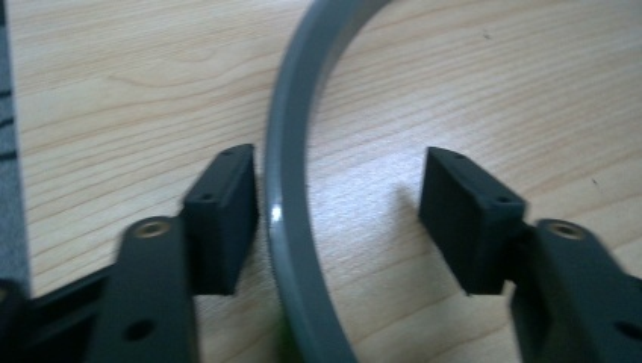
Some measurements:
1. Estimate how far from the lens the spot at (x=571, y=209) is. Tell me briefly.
11.4 centimetres or so.
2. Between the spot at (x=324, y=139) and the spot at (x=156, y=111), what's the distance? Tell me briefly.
6.2 centimetres or so.
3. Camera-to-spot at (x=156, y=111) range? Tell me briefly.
I'd estimate 11.8 centimetres.
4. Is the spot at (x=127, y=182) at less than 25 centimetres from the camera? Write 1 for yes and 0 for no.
1
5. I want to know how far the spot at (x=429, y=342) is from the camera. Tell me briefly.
Approximately 9.7 centimetres.
